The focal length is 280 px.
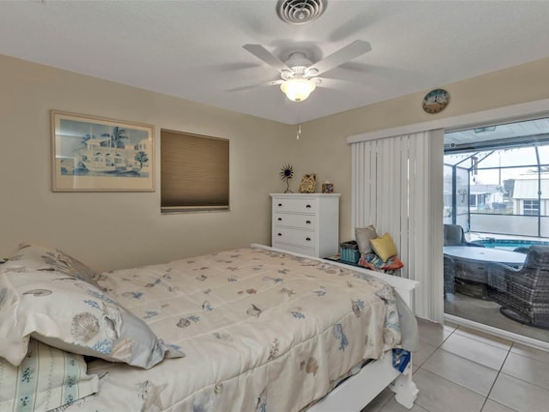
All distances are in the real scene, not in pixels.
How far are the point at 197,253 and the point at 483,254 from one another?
125 inches

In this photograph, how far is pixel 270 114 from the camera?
384 centimetres

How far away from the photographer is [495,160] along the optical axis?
2.77 metres

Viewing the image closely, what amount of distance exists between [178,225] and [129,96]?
1467mm

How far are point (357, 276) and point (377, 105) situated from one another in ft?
7.62

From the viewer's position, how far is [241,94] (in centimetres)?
309

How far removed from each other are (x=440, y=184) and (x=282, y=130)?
2293 millimetres

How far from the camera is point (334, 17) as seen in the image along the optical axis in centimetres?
174

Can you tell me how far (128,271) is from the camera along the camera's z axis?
212 centimetres

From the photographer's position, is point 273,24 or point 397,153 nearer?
point 273,24

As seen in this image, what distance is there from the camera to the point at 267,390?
108cm

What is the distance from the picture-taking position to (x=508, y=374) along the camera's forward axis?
2075mm

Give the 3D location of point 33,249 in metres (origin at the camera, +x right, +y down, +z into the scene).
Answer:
(-1.39, 0.25, 1.58)

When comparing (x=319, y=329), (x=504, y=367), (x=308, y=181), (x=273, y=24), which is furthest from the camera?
(x=308, y=181)

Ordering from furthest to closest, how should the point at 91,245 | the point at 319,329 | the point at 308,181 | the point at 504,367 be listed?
the point at 308,181, the point at 91,245, the point at 504,367, the point at 319,329

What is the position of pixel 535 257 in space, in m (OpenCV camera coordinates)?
(2.37, 0.47, 2.52)

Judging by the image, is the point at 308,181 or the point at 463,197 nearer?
the point at 463,197

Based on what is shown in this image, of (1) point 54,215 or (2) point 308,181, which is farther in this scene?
(2) point 308,181

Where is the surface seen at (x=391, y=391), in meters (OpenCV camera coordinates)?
(0.80, 1.27, 1.89)

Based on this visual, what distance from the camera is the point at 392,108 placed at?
3225mm

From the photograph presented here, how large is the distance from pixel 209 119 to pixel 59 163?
1640 mm

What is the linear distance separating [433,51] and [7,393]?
117 inches

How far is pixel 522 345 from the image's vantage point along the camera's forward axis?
2.46m
